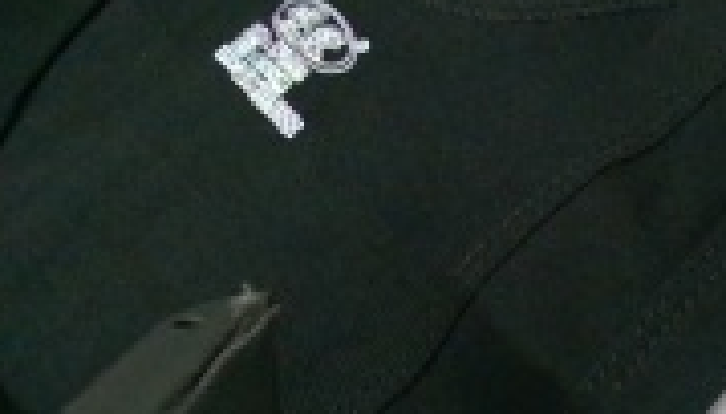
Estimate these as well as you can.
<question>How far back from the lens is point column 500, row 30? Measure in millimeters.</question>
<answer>Around 157 millimeters</answer>
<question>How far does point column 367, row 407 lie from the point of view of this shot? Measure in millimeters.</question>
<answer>Around 134 millimeters</answer>
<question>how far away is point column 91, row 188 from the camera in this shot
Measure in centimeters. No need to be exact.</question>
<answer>Around 18 centimeters</answer>
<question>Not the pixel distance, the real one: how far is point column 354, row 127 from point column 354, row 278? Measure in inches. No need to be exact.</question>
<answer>Around 1 inch</answer>
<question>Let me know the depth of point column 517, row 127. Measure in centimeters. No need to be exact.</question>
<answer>Around 15 centimeters</answer>
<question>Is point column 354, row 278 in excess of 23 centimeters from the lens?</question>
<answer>Nope</answer>
